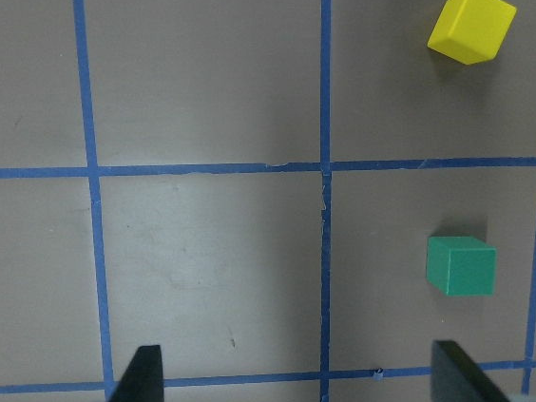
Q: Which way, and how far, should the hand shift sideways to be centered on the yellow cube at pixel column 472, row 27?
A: 182 mm right
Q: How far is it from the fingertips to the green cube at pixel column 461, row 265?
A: around 335 mm
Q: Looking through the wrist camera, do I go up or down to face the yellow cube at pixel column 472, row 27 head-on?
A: up
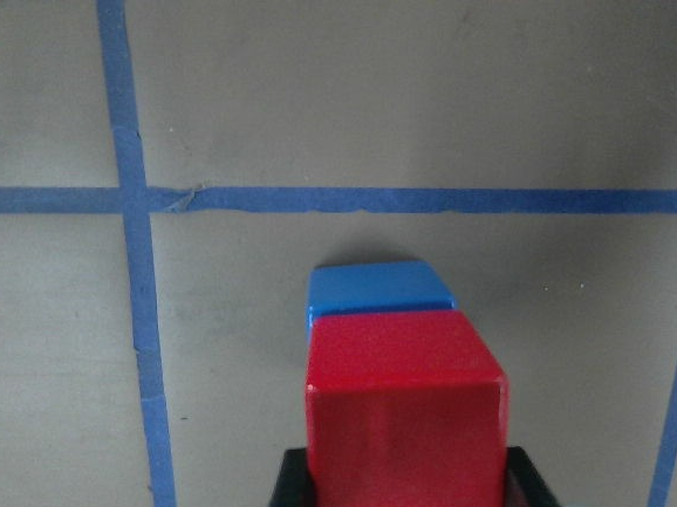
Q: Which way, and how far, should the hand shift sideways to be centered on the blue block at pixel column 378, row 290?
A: 7 mm left
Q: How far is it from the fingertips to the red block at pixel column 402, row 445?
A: around 34 mm
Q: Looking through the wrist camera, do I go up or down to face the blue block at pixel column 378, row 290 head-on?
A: up
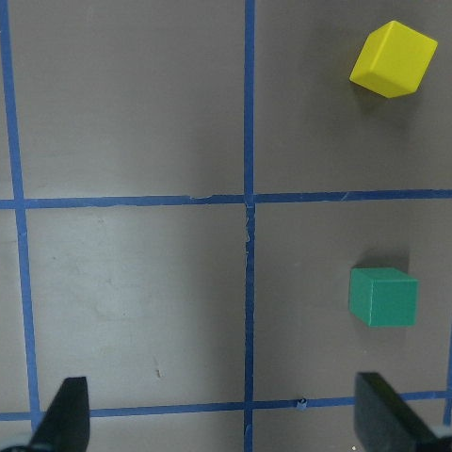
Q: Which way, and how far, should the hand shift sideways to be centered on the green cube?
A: 188 mm right
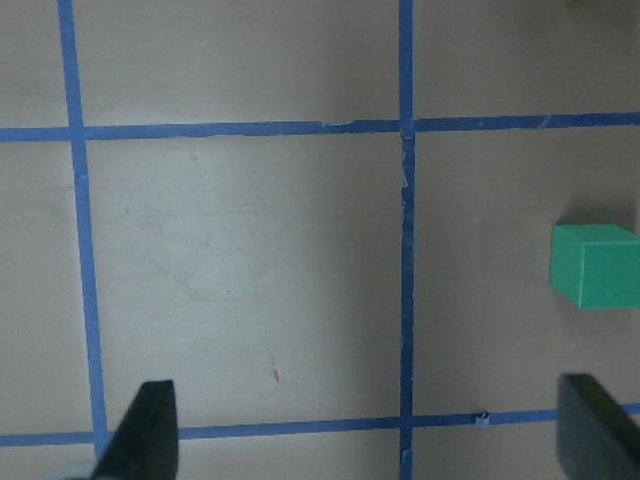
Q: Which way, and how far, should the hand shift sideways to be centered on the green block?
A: 189 mm right
